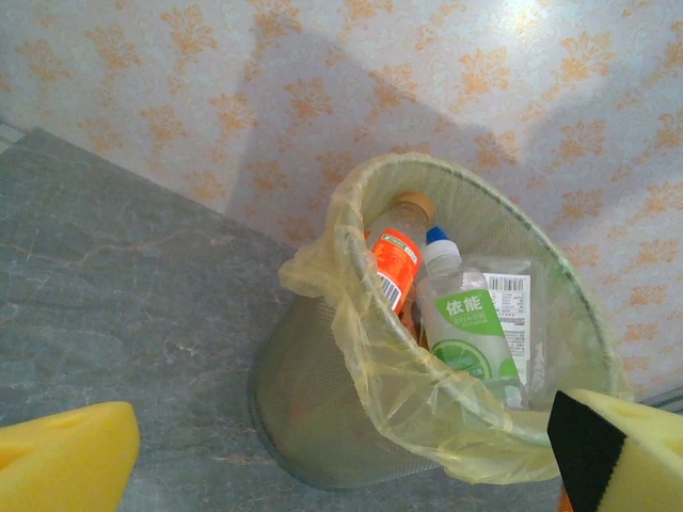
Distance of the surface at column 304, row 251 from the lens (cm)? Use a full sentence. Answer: Along the camera's viewing axis, the surface at column 304, row 251 is 33.9 centimeters out.
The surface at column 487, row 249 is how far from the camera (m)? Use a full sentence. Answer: The surface at column 487, row 249 is at a depth of 0.452 meters.
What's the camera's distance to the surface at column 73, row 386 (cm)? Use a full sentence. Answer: The estimated depth of the surface at column 73, row 386 from the camera is 39.3 centimeters.
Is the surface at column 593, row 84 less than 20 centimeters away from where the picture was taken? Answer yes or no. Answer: No
